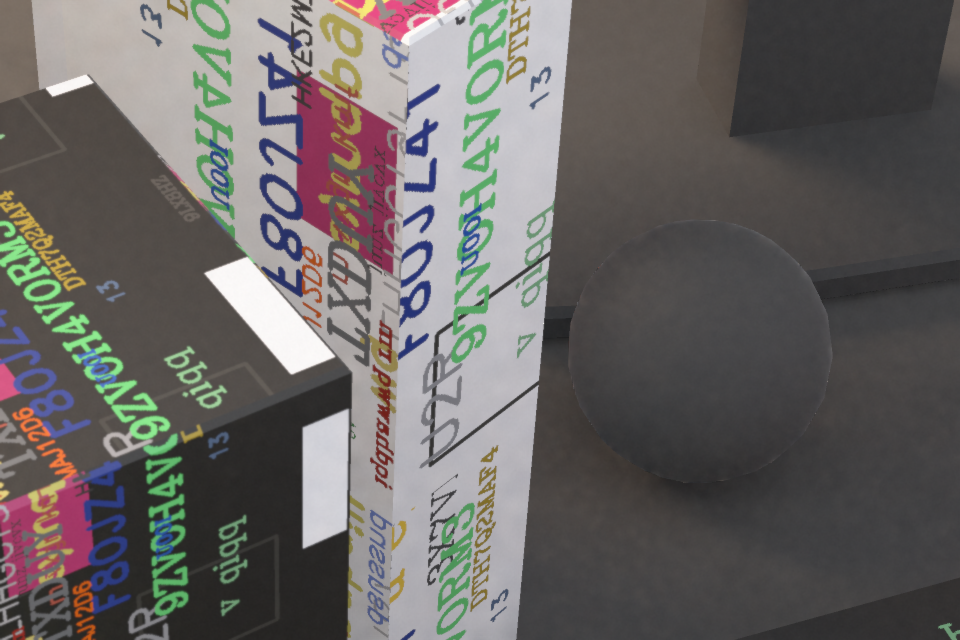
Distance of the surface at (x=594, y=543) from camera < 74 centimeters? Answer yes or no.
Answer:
Yes
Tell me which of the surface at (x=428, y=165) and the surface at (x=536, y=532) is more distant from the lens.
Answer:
surface at (x=536, y=532)
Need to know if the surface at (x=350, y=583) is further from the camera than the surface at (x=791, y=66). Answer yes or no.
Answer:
No
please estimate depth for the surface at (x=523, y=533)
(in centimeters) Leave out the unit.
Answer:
48.5
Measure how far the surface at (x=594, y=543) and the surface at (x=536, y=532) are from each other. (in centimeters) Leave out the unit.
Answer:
1.3
